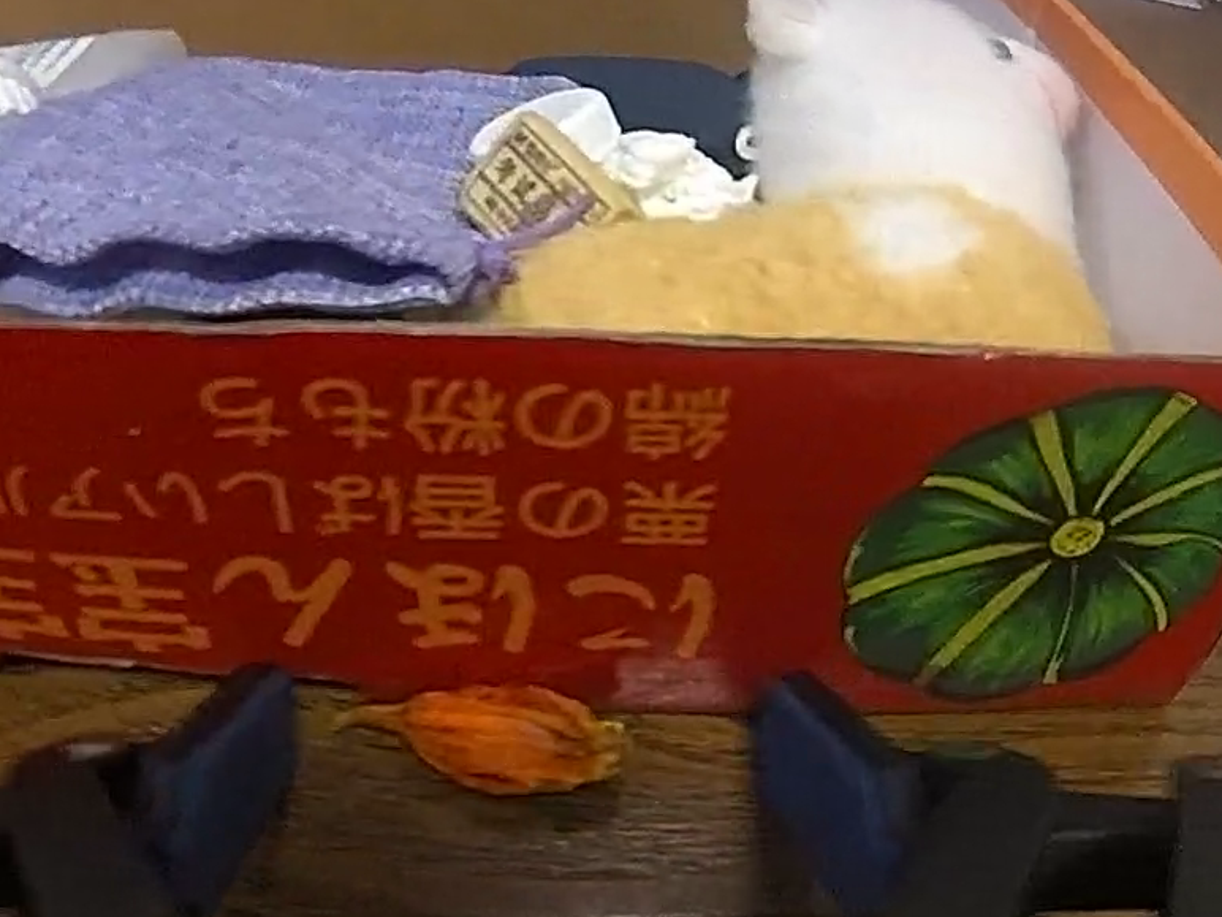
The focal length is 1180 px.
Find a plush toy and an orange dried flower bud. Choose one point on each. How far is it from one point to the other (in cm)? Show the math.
Plush toy: pixel (909, 154), depth ≈ 16.9 cm
Orange dried flower bud: pixel (512, 737), depth ≈ 15.5 cm
Offset in the image plane ≈ 10.2 cm
Depth offset = 16.9 − 15.5 = 1.4 cm
Straight-line distance = √(offset in the image plane² + depth offset²) = √(10.2² + 1.4²) = 10.3 cm
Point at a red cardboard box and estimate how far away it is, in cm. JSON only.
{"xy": [276, 518], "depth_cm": 14.0}
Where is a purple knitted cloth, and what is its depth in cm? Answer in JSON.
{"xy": [211, 205], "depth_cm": 16.9}
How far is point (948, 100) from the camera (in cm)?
17.6
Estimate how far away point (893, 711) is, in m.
0.17
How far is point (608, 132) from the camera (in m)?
0.22
